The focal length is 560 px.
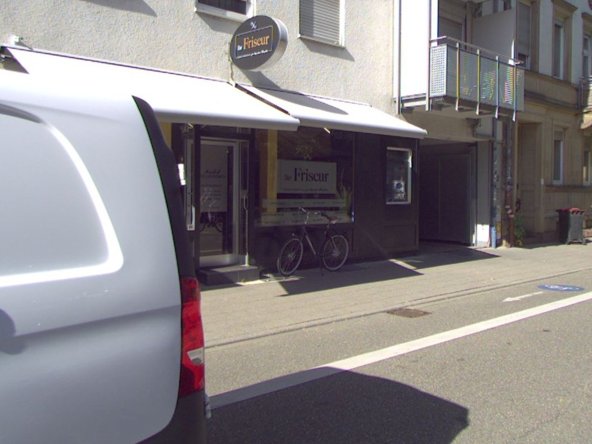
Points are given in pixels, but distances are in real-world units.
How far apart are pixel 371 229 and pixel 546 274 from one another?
3453 millimetres

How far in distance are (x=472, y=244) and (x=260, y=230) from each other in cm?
759

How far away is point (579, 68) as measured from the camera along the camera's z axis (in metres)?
18.4

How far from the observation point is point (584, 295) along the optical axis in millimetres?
8818

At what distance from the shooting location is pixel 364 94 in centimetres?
1141

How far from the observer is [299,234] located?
32.0ft

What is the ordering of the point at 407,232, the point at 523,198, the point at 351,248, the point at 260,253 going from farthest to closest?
the point at 523,198 → the point at 407,232 → the point at 351,248 → the point at 260,253

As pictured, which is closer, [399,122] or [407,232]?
[399,122]

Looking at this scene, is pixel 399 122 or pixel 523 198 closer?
pixel 399 122

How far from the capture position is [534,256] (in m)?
13.4

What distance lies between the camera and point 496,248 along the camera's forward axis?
14.3m

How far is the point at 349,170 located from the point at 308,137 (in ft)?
4.37

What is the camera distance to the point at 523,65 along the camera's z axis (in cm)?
1569

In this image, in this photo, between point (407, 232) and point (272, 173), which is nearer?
point (272, 173)

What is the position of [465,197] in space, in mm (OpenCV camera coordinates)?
(4642, -646, 15424)

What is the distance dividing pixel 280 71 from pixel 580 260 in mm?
8397

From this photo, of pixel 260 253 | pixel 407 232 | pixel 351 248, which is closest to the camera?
pixel 260 253

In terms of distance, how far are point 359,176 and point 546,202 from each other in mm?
8225

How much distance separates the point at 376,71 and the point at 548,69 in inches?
315

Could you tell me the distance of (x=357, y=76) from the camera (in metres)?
11.2

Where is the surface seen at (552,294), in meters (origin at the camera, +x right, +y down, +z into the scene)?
(4.02, 1.08, 8.97)

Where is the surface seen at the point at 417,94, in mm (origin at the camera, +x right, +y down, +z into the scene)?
(2554, -2574, 11657)

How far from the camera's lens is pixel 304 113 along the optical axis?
8.22m
